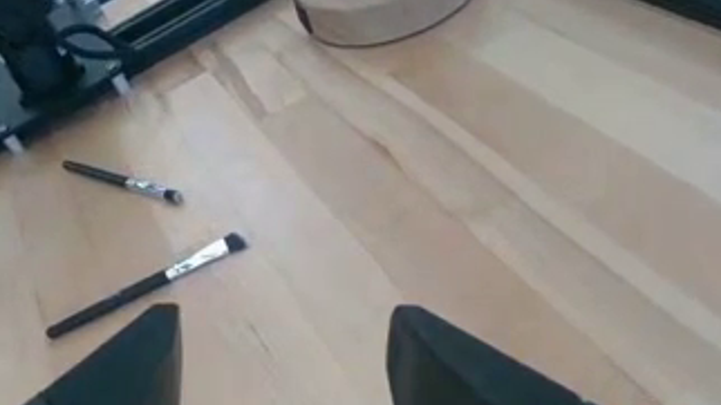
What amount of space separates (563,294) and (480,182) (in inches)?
3.56

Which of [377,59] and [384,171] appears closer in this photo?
[384,171]

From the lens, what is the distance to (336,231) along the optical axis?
419 mm

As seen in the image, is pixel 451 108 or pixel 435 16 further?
pixel 435 16

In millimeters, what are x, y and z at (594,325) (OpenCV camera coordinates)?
(99, 54, 337)

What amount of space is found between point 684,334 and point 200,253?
0.254 m

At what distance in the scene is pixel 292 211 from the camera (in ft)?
1.450

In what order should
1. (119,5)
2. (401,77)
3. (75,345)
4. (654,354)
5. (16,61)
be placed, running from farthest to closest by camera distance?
(119,5)
(16,61)
(401,77)
(75,345)
(654,354)

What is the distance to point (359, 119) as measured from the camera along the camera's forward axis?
49.2cm

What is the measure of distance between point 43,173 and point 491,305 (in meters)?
0.382

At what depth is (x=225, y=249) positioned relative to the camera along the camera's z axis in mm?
432

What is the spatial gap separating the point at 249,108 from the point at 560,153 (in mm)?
229

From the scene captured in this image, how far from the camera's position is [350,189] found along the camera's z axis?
17.49 inches

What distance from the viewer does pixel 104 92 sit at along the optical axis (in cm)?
62.1

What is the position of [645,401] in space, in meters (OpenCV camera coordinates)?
(0.110, 0.078, 0.306)

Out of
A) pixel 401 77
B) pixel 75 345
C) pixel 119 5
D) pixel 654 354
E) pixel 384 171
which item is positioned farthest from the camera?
pixel 119 5

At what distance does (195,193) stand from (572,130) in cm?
23.4

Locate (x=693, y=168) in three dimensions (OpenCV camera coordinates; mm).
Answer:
(158, -16, 389)

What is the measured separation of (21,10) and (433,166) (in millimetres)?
362

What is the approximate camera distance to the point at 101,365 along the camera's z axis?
0.252ft

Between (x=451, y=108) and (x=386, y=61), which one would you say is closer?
(x=451, y=108)

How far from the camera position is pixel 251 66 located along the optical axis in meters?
0.586

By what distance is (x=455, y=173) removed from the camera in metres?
0.429
